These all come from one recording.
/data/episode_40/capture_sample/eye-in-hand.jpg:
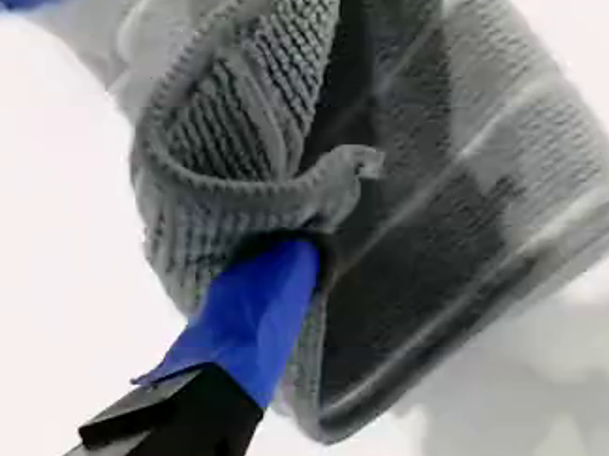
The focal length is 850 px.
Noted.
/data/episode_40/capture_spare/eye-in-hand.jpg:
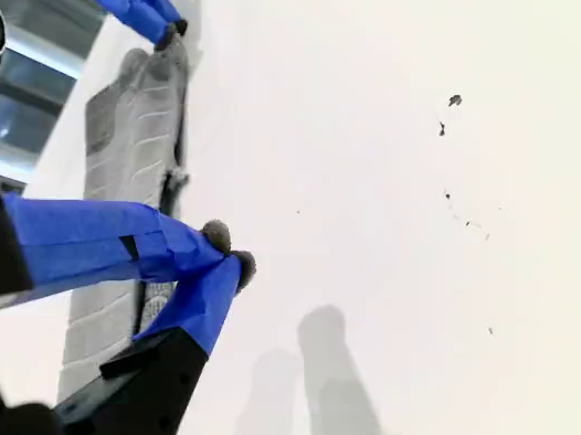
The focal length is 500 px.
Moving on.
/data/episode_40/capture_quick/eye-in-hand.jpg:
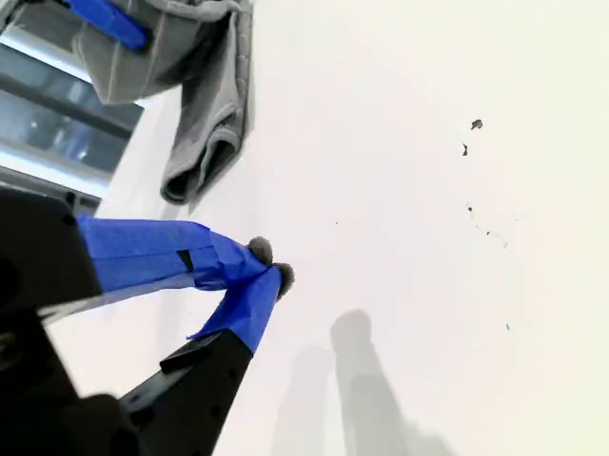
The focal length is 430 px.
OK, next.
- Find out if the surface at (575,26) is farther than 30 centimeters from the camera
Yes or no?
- no
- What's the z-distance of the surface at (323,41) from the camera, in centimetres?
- 23.9 centimeters
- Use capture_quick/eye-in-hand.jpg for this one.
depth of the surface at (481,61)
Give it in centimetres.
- 14.3 centimeters
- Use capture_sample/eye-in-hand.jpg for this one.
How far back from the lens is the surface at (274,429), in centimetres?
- 24.0 centimeters
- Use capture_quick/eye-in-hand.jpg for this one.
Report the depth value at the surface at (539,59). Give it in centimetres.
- 12.5 centimeters
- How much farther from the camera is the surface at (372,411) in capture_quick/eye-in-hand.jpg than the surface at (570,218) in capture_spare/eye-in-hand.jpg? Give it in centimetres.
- 2.7 centimeters
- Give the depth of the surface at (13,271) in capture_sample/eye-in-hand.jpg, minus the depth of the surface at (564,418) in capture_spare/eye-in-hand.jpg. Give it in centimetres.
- 16.2 centimeters
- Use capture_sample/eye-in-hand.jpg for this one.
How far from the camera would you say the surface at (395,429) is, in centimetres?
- 22.0 centimeters
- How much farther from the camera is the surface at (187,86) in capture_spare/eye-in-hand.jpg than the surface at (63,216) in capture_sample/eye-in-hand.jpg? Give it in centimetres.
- 5.6 centimeters
